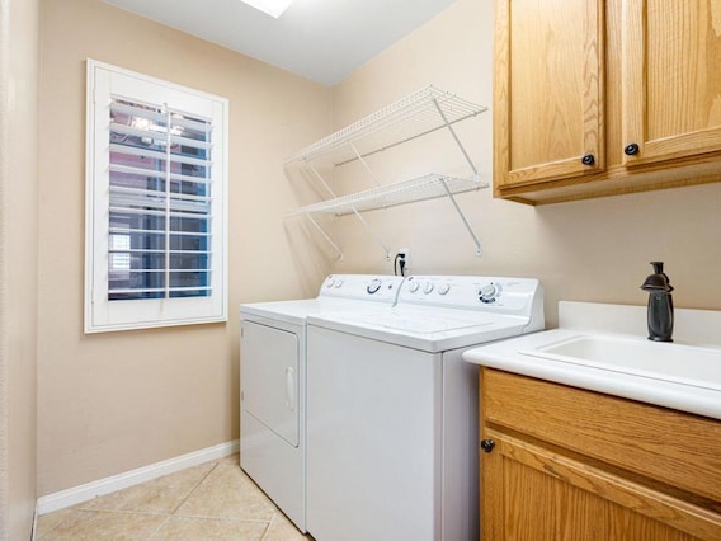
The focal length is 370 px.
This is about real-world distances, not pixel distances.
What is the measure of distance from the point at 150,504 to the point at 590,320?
2.16 metres

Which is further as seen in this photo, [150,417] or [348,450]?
[150,417]

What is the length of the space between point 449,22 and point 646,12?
1.14 metres

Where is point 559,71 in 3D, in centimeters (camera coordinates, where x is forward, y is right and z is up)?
(120, 64, 64)

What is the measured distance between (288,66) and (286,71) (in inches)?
2.1

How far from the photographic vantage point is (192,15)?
6.58ft

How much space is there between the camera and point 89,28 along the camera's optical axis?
187 cm

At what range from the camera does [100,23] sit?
1898 mm

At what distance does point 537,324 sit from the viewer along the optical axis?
1.47m

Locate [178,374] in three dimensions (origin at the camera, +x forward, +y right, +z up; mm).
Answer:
(2142, -1040, -590)

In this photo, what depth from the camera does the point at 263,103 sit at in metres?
2.47

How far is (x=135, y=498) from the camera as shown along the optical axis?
1.88m

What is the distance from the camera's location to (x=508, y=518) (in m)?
1.03

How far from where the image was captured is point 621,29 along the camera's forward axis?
1.07 metres

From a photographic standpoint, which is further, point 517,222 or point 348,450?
point 517,222

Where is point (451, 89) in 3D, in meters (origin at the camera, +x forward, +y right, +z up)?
(1.95, 0.47, 0.94)

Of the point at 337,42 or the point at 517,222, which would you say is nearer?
the point at 517,222

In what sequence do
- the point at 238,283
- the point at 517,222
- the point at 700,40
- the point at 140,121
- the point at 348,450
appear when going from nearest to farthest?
the point at 700,40 → the point at 348,450 → the point at 517,222 → the point at 140,121 → the point at 238,283

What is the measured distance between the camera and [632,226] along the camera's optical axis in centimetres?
134

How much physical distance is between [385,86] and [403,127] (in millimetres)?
449

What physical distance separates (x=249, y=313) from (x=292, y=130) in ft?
4.41

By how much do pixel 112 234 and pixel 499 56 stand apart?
6.38 ft

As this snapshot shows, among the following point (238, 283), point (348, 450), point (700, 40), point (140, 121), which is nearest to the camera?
point (700, 40)
